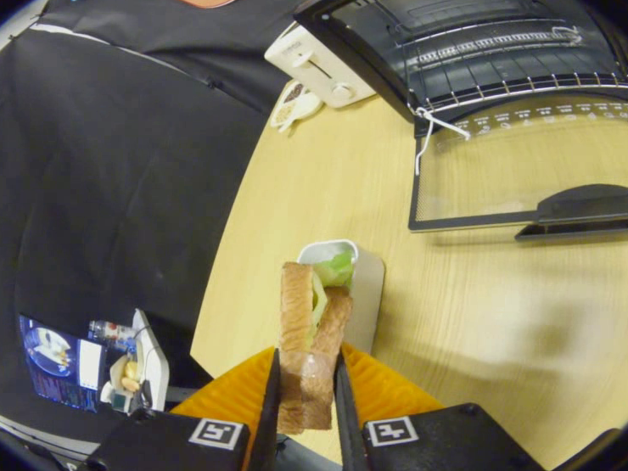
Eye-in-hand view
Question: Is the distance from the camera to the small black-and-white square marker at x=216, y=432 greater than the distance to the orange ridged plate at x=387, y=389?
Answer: no

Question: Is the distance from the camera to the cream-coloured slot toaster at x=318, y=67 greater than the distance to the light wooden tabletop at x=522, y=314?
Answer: yes

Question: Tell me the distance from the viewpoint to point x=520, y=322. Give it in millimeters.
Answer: 143 mm

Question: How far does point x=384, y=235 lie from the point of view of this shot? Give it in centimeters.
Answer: 26.0 cm

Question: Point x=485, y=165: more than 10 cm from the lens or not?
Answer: yes

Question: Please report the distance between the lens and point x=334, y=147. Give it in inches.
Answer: 14.5 in

